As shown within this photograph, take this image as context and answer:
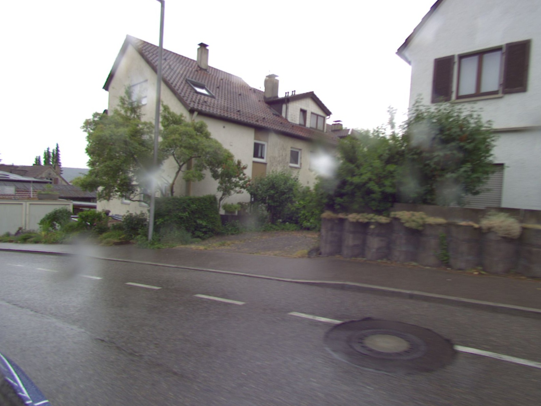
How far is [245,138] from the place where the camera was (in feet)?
58.6

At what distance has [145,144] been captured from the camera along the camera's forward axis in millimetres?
11793

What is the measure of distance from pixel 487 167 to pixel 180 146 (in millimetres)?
10241

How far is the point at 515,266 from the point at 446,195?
1892 millimetres

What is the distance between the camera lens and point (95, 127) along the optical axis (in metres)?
12.0

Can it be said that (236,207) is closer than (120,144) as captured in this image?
No

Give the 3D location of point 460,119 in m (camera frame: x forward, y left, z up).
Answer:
(7.03, -4.01, 1.70)

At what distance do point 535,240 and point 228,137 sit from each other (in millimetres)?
13756

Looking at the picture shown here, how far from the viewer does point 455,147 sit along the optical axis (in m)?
6.86

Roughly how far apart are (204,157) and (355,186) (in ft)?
32.6

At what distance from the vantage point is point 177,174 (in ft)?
48.2

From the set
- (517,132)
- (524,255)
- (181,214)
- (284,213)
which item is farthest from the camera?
(284,213)

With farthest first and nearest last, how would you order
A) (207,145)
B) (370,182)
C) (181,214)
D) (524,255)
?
(207,145) > (181,214) > (370,182) > (524,255)

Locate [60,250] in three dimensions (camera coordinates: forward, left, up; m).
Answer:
(12.23, 7.31, -1.62)

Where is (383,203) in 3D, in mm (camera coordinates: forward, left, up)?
(7400, -2487, -22)

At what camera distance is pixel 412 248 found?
22.4 feet

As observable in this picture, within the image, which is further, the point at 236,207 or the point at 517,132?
the point at 236,207

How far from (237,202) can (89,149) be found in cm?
608

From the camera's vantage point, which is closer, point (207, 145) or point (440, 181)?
point (440, 181)

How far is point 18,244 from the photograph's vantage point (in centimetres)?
1625

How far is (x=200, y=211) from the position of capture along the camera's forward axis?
12657 mm

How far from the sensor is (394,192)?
7751 mm

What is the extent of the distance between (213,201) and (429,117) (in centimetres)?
823
